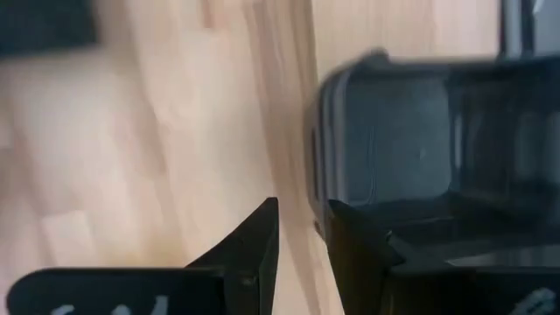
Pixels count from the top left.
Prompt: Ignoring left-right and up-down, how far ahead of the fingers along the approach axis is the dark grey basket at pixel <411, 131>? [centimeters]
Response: 19.3

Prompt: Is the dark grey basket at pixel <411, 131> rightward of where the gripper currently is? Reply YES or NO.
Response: YES.

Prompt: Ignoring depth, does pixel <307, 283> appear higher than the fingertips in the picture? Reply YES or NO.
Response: NO.

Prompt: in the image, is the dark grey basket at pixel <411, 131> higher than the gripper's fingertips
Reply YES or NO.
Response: YES.

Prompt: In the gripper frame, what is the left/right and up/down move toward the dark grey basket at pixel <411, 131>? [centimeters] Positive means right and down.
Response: [13.0, 2.2]

